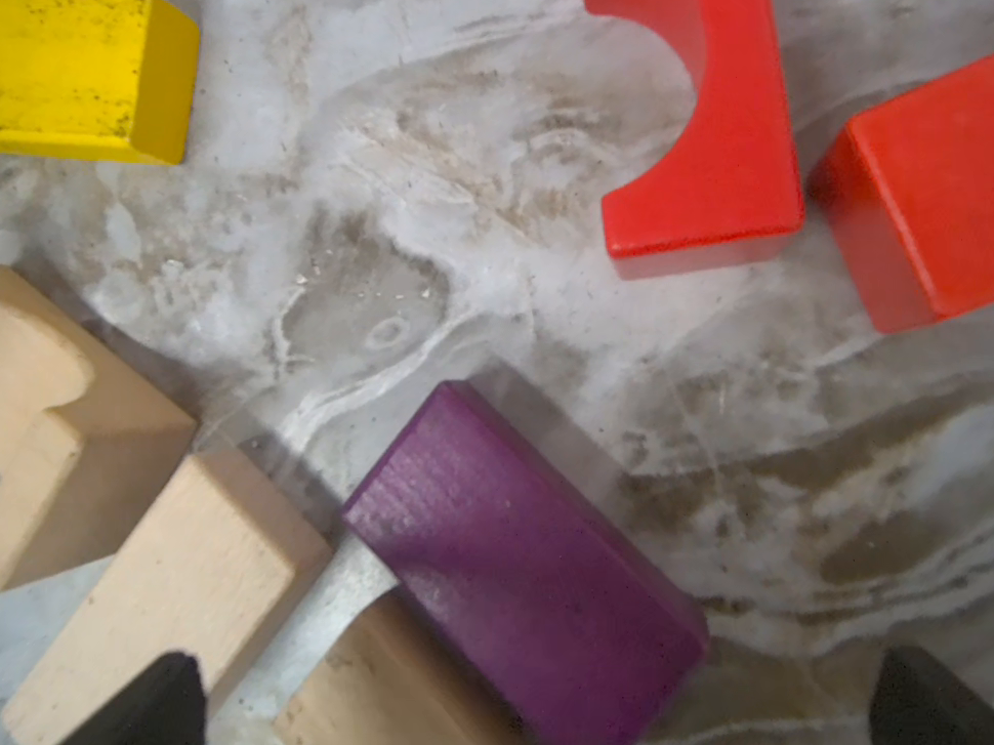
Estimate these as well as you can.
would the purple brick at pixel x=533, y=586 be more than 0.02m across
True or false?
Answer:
true
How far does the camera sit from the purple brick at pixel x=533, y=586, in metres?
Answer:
approximately 0.112m
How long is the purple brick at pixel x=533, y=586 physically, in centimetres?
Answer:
approximately 5.8cm
